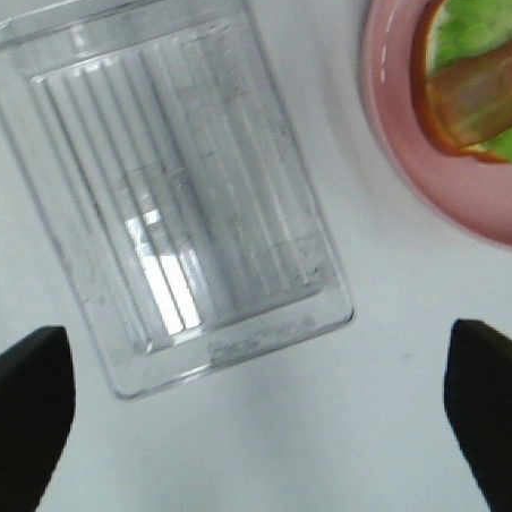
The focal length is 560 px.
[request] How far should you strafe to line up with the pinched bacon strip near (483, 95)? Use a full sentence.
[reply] Measured sideways from the fingers, the position of the pinched bacon strip near (483, 95) is 0.122 metres to the right.
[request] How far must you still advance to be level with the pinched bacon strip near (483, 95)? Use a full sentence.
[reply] To be level with the pinched bacon strip near (483, 95), the gripper must still advance 0.199 metres.
